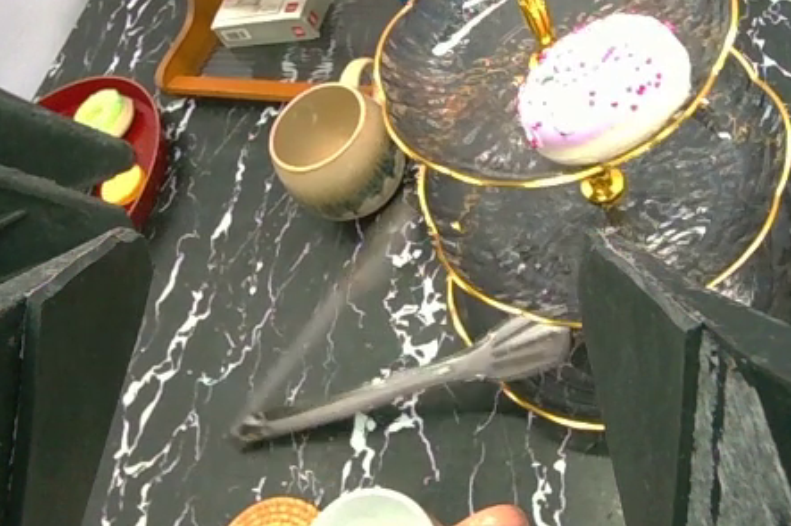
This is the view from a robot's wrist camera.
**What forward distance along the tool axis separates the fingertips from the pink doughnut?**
11.9 cm

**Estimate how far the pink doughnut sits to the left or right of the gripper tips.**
8.6 cm right

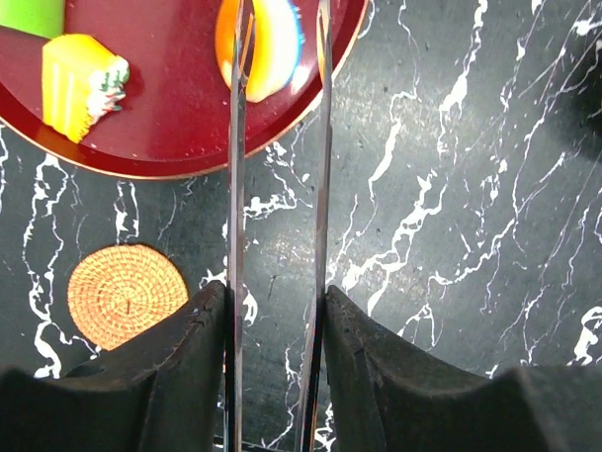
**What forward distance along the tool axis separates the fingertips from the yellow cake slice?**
17.0 cm

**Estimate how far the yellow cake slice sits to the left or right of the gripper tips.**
12.0 cm left

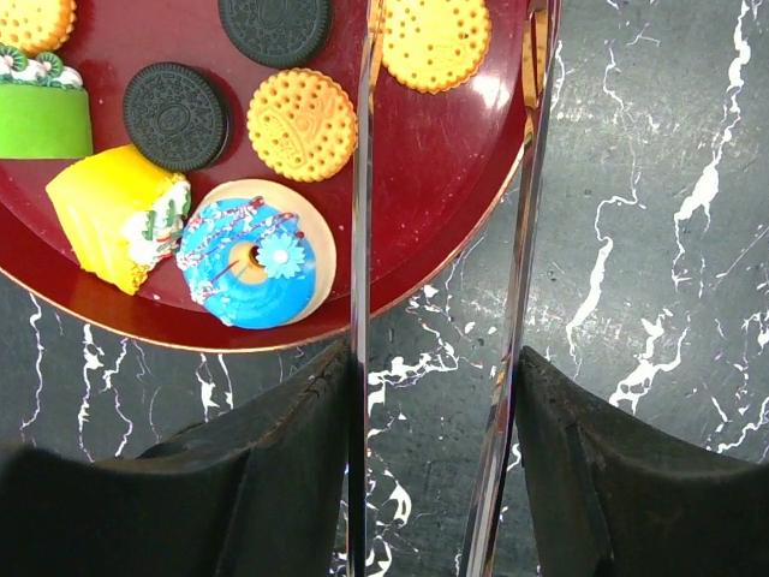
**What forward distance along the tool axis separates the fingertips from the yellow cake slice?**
8.3 cm

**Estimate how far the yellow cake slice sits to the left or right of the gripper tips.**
13.0 cm left

